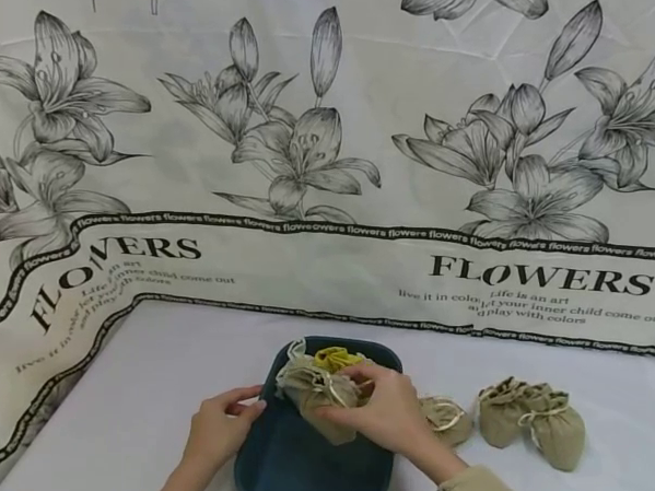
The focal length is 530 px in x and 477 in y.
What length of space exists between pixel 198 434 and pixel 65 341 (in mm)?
263

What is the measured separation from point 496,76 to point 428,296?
0.363m

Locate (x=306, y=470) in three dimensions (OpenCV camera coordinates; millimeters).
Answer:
(-22, 288, 635)

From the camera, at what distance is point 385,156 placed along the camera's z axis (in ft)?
2.004

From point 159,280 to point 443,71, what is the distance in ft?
1.780

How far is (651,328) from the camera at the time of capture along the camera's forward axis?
0.714m

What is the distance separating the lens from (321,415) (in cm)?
55.7

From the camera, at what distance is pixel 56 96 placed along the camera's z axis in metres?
0.581

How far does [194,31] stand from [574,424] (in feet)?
2.083

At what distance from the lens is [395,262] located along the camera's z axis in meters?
0.717

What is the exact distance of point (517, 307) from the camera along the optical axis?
0.739 metres

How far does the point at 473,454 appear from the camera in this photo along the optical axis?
63.8cm

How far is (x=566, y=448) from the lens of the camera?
60.4 cm

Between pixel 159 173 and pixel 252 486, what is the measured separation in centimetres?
41.7

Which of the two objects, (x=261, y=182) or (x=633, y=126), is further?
(x=261, y=182)

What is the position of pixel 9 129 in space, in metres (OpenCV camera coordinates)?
(-0.331, -0.136, 0.583)

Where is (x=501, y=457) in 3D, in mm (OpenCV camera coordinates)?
(211, 283, 635)

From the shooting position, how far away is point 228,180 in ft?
2.167

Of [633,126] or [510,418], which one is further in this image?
[510,418]

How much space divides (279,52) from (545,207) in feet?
1.188
